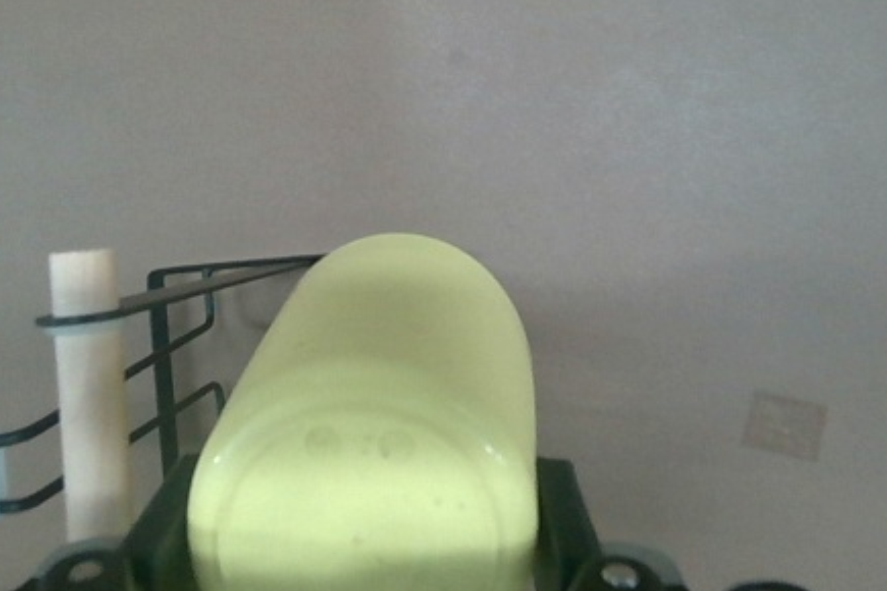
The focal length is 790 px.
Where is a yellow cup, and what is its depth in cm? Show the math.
Position in the image: (361, 500)
Edges: (198, 464), (533, 464)
Apparent size = 533 - 198 = 335 px
True size ≈ 5.1 cm
Distance from the camera = focal length × true size / apparent size = 790 × 5.1 / 335 = 12.0 cm
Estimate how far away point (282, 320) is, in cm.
15.6
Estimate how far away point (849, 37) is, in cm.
31.2
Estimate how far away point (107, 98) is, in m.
0.35
